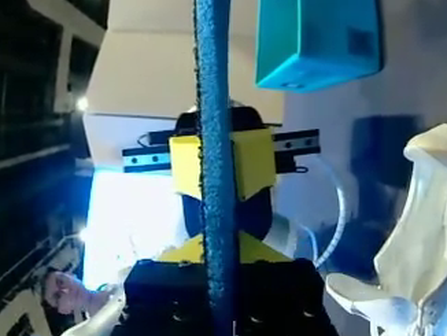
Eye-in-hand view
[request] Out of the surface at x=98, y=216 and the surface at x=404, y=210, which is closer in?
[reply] The surface at x=404, y=210
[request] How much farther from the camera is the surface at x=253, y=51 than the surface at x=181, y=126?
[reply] 177 cm
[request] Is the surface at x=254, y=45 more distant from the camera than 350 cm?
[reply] No
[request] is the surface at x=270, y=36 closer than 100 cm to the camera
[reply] Yes
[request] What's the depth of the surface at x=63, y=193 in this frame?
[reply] 548 cm
